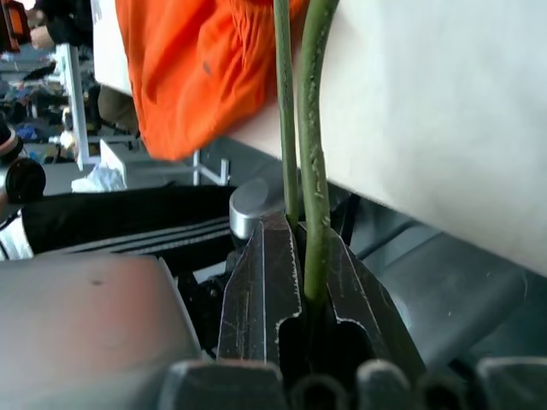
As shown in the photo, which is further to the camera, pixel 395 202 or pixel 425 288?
pixel 425 288

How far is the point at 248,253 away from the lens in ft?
0.237

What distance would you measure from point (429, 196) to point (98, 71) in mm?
751

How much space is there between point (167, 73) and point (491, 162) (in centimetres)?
25.7

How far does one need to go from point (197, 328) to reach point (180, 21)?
9.69 inches

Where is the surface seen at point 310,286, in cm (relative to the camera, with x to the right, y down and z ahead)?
(0.7, 1.6, 6.3)

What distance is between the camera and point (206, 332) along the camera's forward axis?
12.20 inches

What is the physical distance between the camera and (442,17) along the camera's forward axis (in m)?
0.107

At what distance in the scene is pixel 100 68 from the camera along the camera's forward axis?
0.675 m

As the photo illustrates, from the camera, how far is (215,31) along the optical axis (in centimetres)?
18.9

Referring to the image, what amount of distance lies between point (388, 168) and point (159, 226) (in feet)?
2.570

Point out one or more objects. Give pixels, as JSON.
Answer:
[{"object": "olive wire", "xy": [313, 170]}]

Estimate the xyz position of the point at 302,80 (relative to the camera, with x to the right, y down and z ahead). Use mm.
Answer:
(6, -22, 60)

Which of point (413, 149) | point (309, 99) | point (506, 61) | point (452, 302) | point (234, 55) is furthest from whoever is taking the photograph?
point (452, 302)

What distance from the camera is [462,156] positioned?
109 mm

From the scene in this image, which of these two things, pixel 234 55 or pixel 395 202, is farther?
pixel 234 55

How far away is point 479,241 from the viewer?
0.108m

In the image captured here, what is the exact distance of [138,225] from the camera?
82.4cm
